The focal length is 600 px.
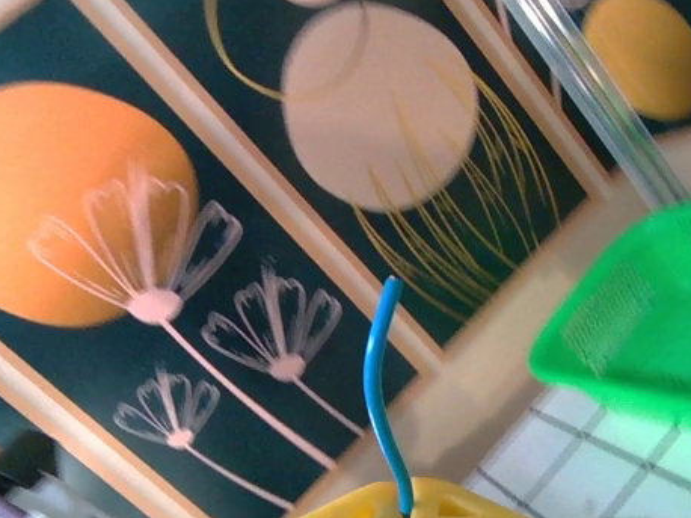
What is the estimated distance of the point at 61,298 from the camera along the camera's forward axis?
0.673 m

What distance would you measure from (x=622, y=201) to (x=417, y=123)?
33.1 centimetres

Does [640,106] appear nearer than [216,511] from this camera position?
No

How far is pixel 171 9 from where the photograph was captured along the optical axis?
2.285ft

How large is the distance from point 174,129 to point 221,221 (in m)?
0.114

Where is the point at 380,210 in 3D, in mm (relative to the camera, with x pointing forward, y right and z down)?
(761, 46, -61)

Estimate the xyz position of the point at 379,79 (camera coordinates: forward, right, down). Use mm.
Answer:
(758, 44, -224)

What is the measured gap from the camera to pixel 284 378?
733 millimetres

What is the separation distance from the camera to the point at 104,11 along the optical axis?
2.227 ft

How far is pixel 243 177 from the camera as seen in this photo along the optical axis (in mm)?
719

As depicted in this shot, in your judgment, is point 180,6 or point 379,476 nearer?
point 180,6

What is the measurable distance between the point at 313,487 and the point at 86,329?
32.8cm

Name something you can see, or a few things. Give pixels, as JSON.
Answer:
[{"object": "blue cable", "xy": [373, 378]}]

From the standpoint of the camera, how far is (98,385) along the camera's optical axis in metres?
0.683

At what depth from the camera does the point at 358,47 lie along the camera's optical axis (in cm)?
75.0

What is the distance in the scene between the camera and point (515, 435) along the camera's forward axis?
712 mm

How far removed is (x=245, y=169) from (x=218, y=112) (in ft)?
0.233

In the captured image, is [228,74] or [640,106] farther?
[640,106]
